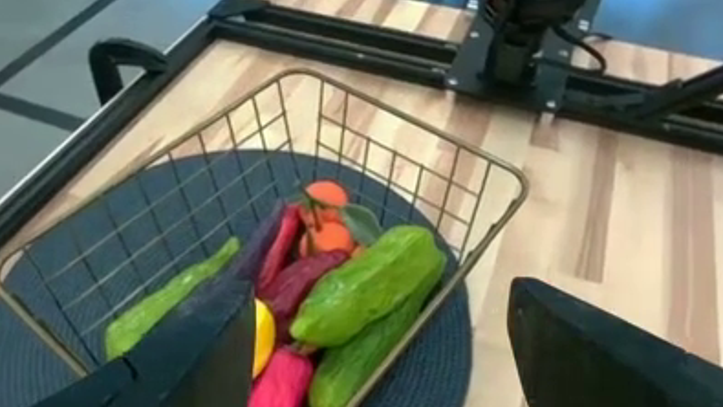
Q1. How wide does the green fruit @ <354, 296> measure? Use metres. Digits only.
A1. 0.045

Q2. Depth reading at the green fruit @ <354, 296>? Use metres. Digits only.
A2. 0.400

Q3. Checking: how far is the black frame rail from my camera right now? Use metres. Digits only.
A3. 0.641

